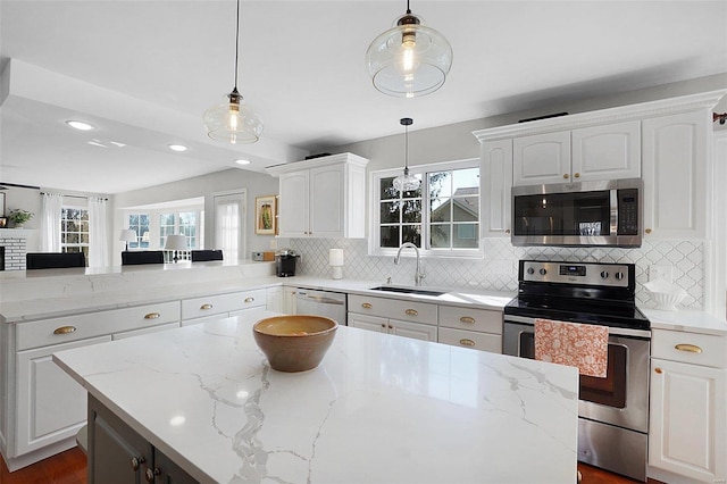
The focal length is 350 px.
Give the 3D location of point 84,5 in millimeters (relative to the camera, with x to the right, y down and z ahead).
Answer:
(-1286, -1092, 1629)

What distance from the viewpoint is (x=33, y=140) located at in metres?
3.96

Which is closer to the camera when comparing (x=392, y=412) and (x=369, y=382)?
(x=392, y=412)

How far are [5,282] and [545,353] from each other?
3.47 m

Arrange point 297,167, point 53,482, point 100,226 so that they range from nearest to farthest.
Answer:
1. point 53,482
2. point 297,167
3. point 100,226

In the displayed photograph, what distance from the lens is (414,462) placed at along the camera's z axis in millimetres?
692

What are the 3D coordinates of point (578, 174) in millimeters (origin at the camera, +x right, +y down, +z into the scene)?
(1450, -455, 2379)

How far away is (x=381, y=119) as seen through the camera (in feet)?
10.3

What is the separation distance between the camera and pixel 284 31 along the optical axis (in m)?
1.83

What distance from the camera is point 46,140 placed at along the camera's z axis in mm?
3973

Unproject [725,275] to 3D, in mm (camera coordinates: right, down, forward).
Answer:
(2301, 213, 2246)

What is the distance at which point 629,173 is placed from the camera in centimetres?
222

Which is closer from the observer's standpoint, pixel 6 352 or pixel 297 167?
pixel 6 352

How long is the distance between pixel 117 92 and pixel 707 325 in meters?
3.92

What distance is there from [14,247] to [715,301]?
31.9ft

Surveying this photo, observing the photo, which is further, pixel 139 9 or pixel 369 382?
pixel 139 9

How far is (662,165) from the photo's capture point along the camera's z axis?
7.01 feet

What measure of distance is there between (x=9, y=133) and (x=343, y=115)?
3574 millimetres

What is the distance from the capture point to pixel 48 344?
2.12m

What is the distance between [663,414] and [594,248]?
109 centimetres

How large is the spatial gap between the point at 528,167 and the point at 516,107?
569 millimetres

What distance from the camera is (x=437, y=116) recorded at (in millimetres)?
3039

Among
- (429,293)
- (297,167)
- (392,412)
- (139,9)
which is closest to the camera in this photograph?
(392,412)
